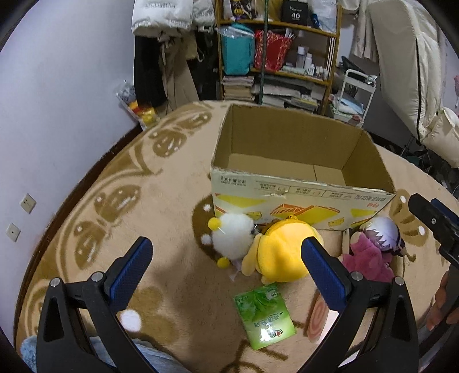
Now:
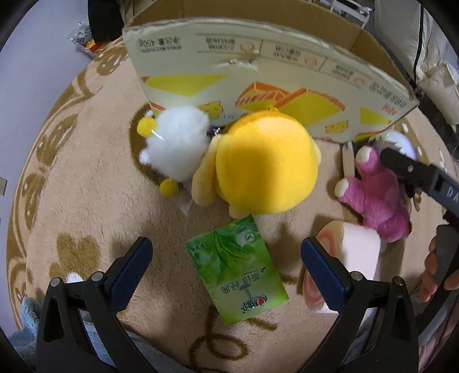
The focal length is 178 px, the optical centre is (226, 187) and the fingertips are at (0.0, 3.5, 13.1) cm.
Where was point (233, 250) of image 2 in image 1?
[264, 301]
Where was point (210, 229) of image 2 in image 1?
[249, 290]
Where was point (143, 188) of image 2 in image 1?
[203, 260]
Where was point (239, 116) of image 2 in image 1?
[271, 220]
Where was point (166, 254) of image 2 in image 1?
[215, 305]
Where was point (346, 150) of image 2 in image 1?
[345, 234]
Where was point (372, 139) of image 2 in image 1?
[363, 225]
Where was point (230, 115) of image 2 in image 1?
[266, 219]
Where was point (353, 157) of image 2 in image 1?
[349, 240]
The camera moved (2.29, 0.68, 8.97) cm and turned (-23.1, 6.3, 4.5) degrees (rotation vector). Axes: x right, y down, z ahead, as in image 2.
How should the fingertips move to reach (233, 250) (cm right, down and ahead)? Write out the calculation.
Match in image 1: (264, 301)
Lens distortion: too large to triangulate
Depth ≈ 11.2 cm
Right of the camera ≈ 0.4 cm
Down from the camera ≈ 4.2 cm
From the fingertips = (right, down, depth) − fingertips = (0.4, 4.2, 11.2) − (0.0, 3.5, 13.1) = (0.4, 0.7, -1.9) cm
Between the fingers? yes
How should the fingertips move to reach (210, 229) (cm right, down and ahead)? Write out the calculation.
Match in image 1: (249, 290)
Lens distortion: too large to triangulate
Depth ≈ 14.6 cm
Right of the camera ≈ -1.4 cm
Down from the camera ≈ 3.6 cm
From the fingertips = (right, down, depth) − fingertips = (-1.4, 3.6, 14.6) − (0.0, 3.5, 13.1) = (-1.4, 0.1, 1.5) cm
Between the fingers? maybe
